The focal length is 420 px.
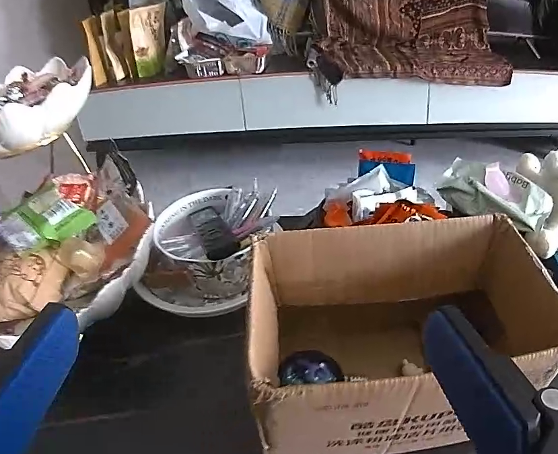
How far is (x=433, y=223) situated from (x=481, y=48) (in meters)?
1.416

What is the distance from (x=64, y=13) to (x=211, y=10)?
2.375 metres

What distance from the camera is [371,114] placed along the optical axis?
1371 mm

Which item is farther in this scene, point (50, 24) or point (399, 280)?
point (50, 24)

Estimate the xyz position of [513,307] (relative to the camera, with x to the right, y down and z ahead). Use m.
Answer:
(0.207, 0.075, 0.322)

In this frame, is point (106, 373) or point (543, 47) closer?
point (106, 373)

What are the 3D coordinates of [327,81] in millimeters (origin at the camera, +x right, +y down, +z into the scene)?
(164, -473, 1302)

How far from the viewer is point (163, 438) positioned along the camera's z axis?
355 mm

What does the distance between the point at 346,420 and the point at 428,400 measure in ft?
0.187

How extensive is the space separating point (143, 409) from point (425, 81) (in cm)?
128.8

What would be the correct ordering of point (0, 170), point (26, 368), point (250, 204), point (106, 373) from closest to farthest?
point (26, 368)
point (106, 373)
point (250, 204)
point (0, 170)

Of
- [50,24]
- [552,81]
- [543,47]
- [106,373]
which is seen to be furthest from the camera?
[50,24]

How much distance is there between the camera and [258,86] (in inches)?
52.50

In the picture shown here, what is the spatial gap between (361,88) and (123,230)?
43.54 inches

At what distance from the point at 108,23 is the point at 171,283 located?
4.185 feet

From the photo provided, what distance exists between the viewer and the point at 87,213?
0.416m

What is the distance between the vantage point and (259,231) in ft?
1.563

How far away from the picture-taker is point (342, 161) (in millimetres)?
1543

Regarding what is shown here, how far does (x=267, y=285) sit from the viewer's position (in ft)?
1.165

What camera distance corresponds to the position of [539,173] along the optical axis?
1.726ft

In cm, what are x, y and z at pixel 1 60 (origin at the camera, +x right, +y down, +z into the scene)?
(-185.7, -108.7, 216.8)

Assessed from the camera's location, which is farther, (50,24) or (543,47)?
(50,24)

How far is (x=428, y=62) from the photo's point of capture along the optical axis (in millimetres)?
1298
